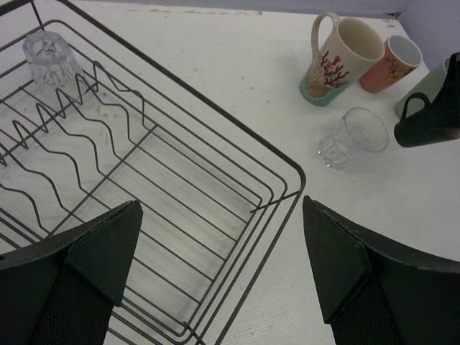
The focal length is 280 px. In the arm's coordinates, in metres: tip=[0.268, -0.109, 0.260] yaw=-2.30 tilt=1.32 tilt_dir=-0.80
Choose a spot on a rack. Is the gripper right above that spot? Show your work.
Rack: pixel (151, 141)
Spot straight below the gripper: (174, 277)
Offset right in the image ≈ -0.052 m
Offset up in the image ≈ 0.189 m
Image right, in the arm's axes = (cos(yaw), sin(yaw)) = (cos(-2.30), sin(-2.30)) = (-0.666, -0.746)
Image up, in the arm's axes = (-sin(yaw), cos(yaw)) = (0.746, -0.666)
Move = offset right · image right + offset up · image up = -0.052 · (-0.666, -0.746) + 0.189 · (0.746, -0.666) = (0.176, -0.087) m
New position = tip + move = (0.268, -0.109) + (0.176, -0.087) = (0.444, -0.196) m
Length of the move = √(0.176² + (-0.087)²) = 0.196 m
Lined up (within 0.02 m)? 0.196 ≥ 0.02, so no
